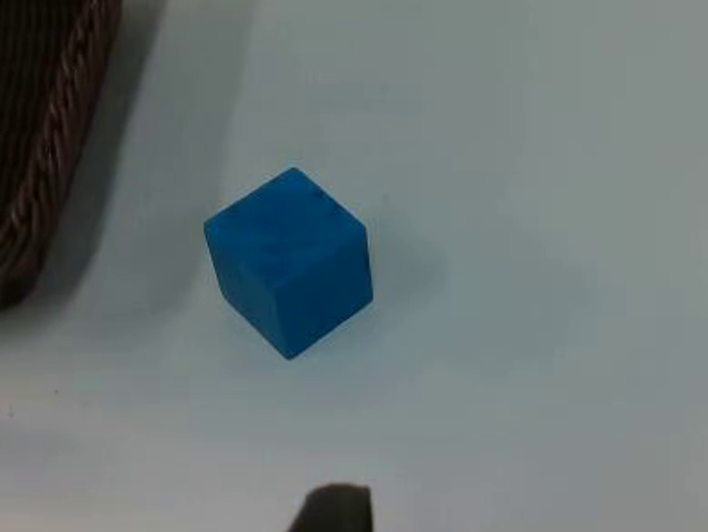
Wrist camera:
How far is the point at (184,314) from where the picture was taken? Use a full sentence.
The z-distance from the camera to the point at (184,314) is 490 mm.

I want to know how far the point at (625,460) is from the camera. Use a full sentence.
From the lens, the point at (625,460) is about 428 mm away.

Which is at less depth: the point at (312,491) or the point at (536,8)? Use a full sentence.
From the camera's viewpoint, the closer of the point at (312,491) and the point at (536,8) is the point at (312,491).

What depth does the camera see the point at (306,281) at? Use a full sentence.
In camera coordinates, the point at (306,281) has a depth of 443 mm.

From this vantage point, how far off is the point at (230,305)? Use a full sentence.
From where the picture was taken, the point at (230,305) is about 490 mm away.

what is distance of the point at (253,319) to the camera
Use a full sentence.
The camera's distance to the point at (253,319) comes out to 473 mm.

